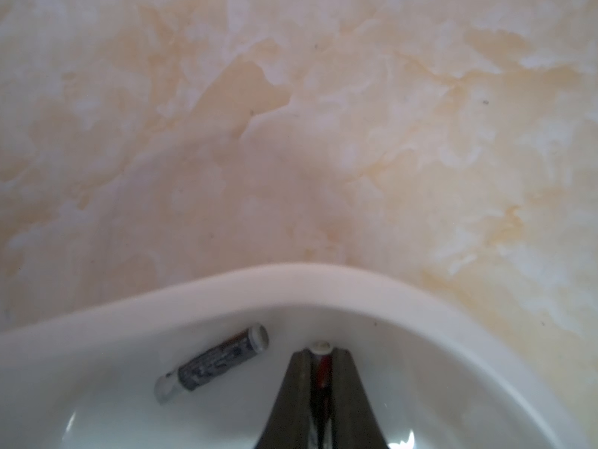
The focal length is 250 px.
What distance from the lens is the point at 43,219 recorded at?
0.362 feet

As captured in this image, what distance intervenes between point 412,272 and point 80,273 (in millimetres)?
132

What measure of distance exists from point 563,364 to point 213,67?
0.580 feet

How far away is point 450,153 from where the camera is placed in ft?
0.316

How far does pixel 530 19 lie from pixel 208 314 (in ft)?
0.568

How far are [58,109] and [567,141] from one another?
210 mm

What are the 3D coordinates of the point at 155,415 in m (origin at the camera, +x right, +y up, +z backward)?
(-0.055, -0.069, -0.103)

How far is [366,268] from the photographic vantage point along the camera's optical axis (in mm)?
97

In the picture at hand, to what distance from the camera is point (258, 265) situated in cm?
10.1

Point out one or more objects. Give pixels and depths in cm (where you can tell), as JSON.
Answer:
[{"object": "red battery", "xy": [321, 369], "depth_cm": 8.7}, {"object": "box", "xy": [307, 279]}]

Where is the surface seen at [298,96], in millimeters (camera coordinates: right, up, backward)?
(0, 49, -104)

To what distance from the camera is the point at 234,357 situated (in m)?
0.097

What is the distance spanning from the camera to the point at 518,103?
9.5 cm

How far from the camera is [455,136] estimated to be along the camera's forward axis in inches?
3.80

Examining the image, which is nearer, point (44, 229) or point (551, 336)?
point (551, 336)

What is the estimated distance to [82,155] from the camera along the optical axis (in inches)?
4.35
